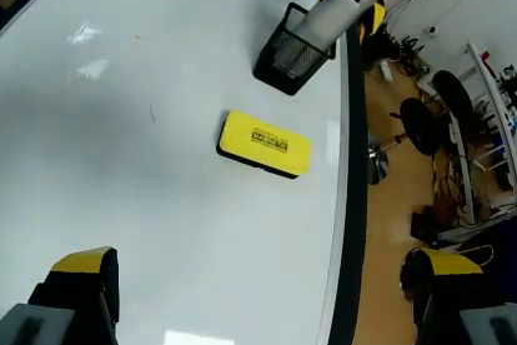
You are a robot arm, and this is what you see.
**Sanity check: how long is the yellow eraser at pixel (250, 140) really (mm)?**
My estimate is 109 mm.

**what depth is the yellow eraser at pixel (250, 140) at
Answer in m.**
The depth is 0.296 m.

